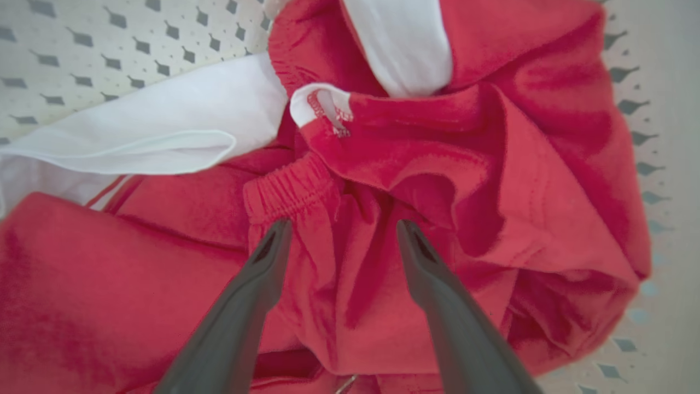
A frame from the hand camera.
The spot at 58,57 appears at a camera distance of 93mm.
